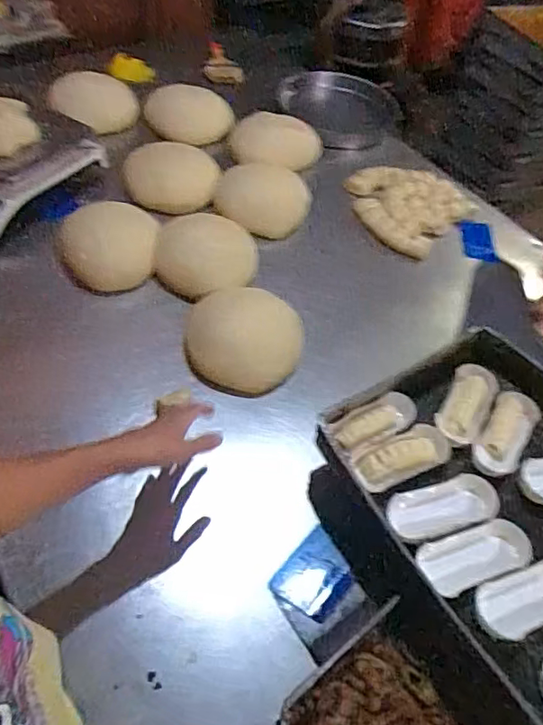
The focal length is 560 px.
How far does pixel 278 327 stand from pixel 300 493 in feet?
1.004

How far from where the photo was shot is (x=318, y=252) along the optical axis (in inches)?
45.70

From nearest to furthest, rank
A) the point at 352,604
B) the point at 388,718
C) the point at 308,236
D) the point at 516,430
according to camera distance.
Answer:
the point at 388,718
the point at 352,604
the point at 516,430
the point at 308,236

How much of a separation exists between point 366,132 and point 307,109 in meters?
0.173

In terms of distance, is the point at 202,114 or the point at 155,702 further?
the point at 202,114

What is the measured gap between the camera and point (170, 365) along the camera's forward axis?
970mm

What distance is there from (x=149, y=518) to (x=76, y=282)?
0.490 meters

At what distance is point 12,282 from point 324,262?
23.59 inches

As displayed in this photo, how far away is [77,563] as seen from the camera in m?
0.738

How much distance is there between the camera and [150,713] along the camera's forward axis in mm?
655

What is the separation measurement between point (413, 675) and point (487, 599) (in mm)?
126

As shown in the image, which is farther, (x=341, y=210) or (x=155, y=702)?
(x=341, y=210)

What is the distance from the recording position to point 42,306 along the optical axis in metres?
1.018

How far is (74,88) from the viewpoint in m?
1.392

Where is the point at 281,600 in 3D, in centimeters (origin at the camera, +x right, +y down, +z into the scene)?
(1.3, 30.7, 73.9)

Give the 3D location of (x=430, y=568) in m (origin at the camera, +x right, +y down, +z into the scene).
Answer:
(0.196, 0.252, 0.698)

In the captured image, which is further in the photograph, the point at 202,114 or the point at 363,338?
the point at 202,114

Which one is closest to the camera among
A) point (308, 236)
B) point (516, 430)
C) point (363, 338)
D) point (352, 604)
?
point (352, 604)

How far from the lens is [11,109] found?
1104 millimetres

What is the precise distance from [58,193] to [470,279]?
2.782 feet

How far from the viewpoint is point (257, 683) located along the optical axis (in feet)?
2.227

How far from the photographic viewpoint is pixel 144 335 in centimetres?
100.6

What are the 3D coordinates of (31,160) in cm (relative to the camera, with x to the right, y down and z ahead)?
(-47.4, -40.1, 110.3)
